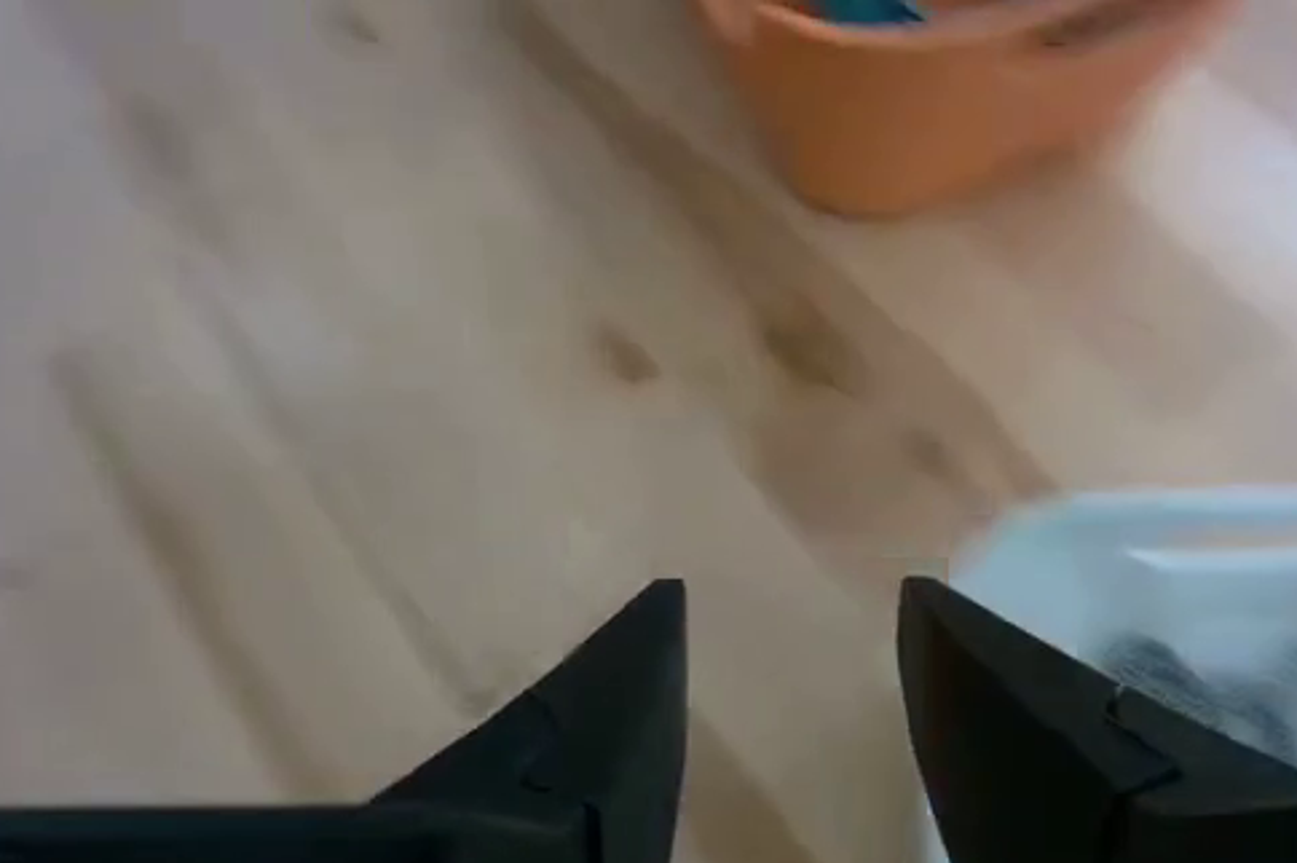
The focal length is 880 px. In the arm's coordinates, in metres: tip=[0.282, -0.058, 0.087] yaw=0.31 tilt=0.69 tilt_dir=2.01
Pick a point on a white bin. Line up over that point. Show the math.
White bin: at (1271, 668)
Spot straight below the gripper: (820, 692)
Error right in the image ≈ 0.096 m
Error up in the image ≈ 0.004 m
Image right, in the arm's axes = (cos(yaw), sin(yaw)) = (cos(0.31), sin(0.31)) = (0.952, 0.305)
Image up, in the arm's axes = (-sin(yaw), cos(yaw)) = (-0.305, 0.952)
Move = error right × image right + error up × image up = 0.096 × (0.952, 0.305) + 0.004 × (-0.305, 0.952) = (0.090, 0.033) m
New position = tip + move = (0.282, -0.058) + (0.090, 0.033) = (0.372, -0.025) m
Length of the move = √(0.090² + 0.033²) = 0.096 m
Lined up before the move (within 0.02 m)? 0.096 ≥ 0.02, so no
